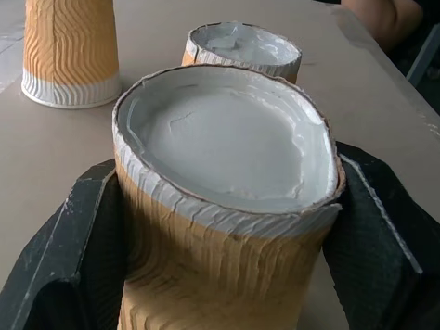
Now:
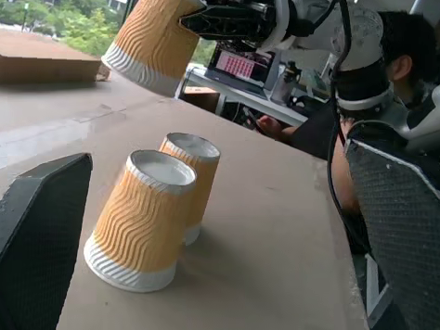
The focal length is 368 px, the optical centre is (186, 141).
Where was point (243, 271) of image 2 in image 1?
hidden
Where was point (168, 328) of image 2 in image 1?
out of view
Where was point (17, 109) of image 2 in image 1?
out of view
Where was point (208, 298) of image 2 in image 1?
hidden
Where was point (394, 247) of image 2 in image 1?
on the gripper
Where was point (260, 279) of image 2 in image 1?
hidden
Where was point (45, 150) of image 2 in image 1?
out of view
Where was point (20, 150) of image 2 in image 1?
out of view
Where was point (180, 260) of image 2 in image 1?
hidden
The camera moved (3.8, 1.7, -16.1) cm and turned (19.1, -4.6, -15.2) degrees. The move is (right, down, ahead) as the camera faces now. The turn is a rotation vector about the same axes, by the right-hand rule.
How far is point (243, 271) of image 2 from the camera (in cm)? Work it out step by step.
Same point in image 1: hidden, so can't triangulate
Depth by eye ≈ 32.2 cm
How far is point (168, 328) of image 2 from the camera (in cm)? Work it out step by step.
Same point in image 1: out of view, so can't triangulate
Depth by eye ≈ 23.2 cm
